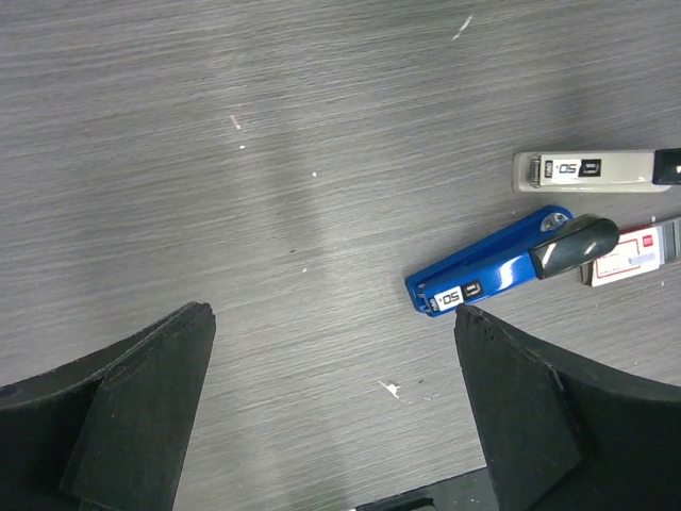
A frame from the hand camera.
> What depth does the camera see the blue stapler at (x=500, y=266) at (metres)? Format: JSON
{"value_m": 0.300}
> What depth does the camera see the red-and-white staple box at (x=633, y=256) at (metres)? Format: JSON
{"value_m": 0.358}
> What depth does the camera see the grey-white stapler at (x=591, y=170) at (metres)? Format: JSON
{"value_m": 0.306}
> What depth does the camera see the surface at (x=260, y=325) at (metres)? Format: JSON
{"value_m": 0.324}
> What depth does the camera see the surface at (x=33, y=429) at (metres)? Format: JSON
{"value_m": 0.062}
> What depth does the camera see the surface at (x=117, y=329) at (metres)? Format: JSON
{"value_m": 0.306}
